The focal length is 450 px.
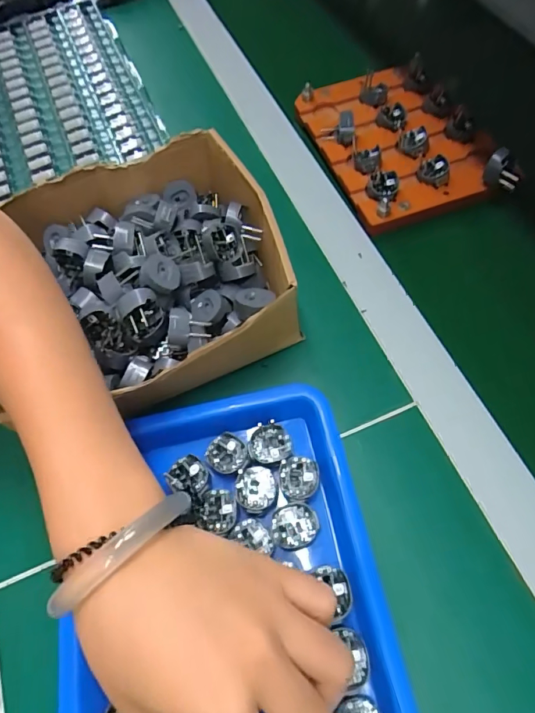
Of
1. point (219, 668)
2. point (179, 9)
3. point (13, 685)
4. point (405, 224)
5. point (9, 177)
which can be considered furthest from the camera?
point (179, 9)

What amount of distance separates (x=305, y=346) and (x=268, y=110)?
56.6 centimetres

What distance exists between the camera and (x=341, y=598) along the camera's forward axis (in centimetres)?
25.2

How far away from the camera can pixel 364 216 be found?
388mm

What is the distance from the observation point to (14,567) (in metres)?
0.284

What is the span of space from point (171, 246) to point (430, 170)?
23.4 centimetres

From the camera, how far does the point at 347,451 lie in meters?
0.307

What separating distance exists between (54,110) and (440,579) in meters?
0.539

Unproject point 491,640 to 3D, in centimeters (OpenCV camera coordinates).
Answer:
(12.9, 16.4, 26.2)

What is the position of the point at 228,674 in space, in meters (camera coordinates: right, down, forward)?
(-0.014, 0.112, 0.160)

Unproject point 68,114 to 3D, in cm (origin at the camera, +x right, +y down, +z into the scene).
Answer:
(-20.2, -24.5, 46.1)

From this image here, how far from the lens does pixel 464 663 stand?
0.262 meters

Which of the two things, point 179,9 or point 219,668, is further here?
point 179,9

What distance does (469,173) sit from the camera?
40.0 centimetres

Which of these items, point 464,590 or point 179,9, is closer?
point 464,590

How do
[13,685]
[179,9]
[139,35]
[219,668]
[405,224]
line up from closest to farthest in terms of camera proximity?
[219,668]
[13,685]
[405,224]
[139,35]
[179,9]

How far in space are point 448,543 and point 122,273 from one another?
0.276 metres

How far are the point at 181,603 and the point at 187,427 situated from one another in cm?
14.0

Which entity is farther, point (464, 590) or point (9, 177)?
point (9, 177)

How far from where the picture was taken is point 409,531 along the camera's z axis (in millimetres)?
295

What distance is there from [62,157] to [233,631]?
0.441m

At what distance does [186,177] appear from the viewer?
0.368m

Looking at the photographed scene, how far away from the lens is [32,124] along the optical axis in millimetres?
455
